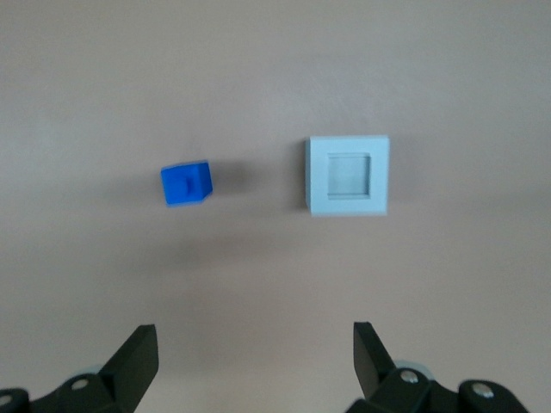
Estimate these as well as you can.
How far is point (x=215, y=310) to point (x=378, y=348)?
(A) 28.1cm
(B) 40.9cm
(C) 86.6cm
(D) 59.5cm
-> B
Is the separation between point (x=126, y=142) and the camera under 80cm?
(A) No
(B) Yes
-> B
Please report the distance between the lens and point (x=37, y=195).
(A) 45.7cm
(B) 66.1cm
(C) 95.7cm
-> A
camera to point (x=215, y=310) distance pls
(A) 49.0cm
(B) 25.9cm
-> A
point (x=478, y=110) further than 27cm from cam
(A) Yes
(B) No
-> A
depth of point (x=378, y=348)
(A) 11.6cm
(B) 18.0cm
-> A
